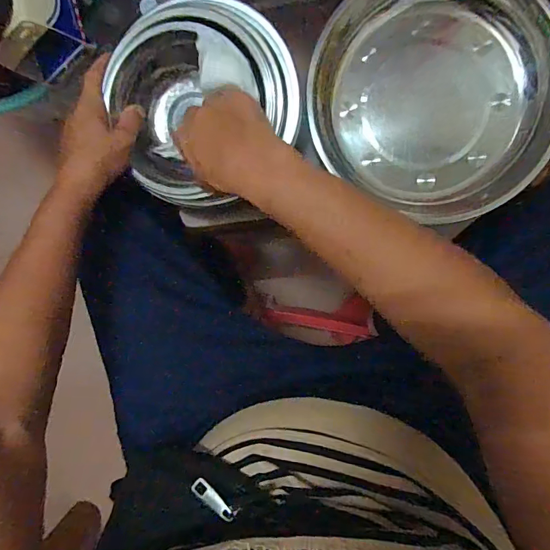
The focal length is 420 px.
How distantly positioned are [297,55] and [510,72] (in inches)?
9.36

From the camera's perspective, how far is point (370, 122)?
1.677 ft

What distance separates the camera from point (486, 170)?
491 mm

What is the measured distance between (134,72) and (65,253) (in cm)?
19.0

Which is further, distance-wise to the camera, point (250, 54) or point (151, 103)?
point (151, 103)

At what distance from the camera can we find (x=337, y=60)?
1.558 feet

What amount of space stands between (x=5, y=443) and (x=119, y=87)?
12.87 inches

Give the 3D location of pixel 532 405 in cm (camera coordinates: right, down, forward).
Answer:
(14.5, 7.4, 23.8)

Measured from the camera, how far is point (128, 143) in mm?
405

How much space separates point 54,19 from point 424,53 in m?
0.425

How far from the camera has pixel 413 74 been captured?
1.670ft

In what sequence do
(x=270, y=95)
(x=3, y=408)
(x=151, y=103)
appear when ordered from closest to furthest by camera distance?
(x=3, y=408)
(x=270, y=95)
(x=151, y=103)

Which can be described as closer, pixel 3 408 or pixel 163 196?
pixel 3 408

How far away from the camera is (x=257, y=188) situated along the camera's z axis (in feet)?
1.088

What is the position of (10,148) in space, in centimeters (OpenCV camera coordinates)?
(-58.8, -27.7, 95.0)

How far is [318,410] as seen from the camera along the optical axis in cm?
35.0

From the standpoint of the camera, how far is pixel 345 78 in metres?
0.505

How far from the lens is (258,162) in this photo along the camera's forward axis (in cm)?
33.2

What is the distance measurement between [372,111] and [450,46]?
0.110 metres

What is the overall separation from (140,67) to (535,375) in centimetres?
41.8

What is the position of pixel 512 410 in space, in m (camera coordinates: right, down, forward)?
(0.138, 0.079, 0.246)

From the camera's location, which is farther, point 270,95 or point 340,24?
point 340,24

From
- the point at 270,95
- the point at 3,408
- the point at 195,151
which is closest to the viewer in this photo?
the point at 3,408
